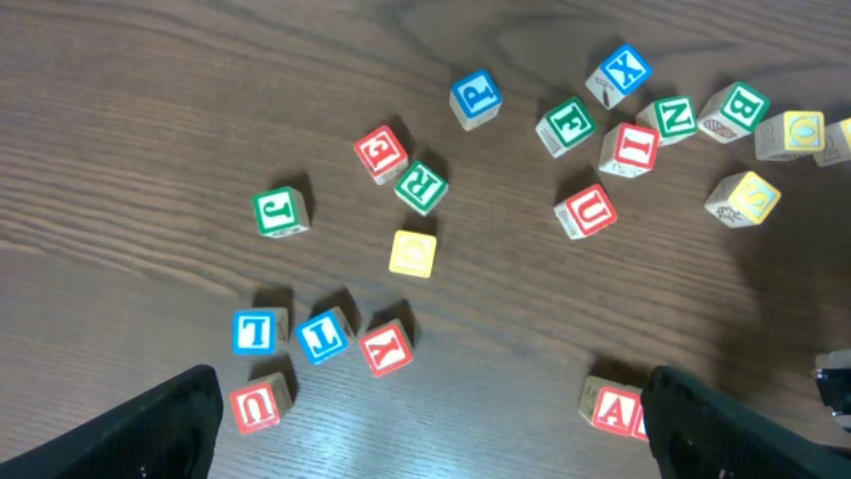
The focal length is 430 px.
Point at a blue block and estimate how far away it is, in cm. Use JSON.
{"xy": [255, 331], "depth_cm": 30.9}
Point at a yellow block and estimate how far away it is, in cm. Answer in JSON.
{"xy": [412, 257], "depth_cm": 31.4}
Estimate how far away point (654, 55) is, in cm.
35.2
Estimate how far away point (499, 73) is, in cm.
35.2
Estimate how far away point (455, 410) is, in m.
0.336
